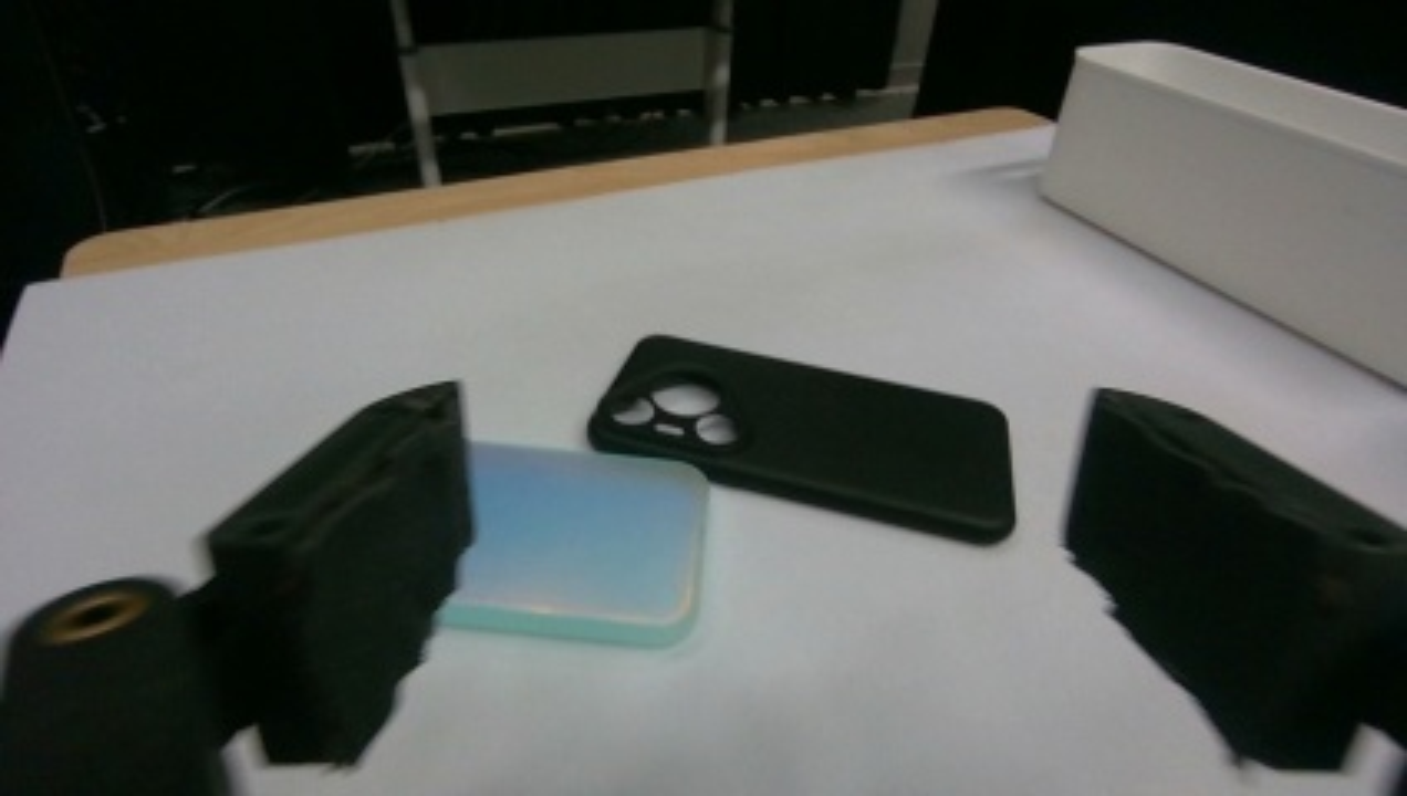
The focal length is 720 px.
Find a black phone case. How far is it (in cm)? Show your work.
Location: (814, 436)
Edge pixels: (607, 385), (1011, 480)
Size in pixels = √((1011 - 607)² + (480 - 385)²) = 415 px
Real size ≈ 16.3 cm
Depth = focal length · real size / size in pixels = 720 · 16.3 / 415 = 28.3 cm
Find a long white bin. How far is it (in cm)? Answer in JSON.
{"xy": [1232, 184], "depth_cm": 38.9}
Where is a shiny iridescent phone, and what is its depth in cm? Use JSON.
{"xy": [582, 542], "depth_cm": 23.9}
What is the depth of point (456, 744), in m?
0.20
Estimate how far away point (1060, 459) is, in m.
0.30
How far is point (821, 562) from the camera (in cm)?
25.0
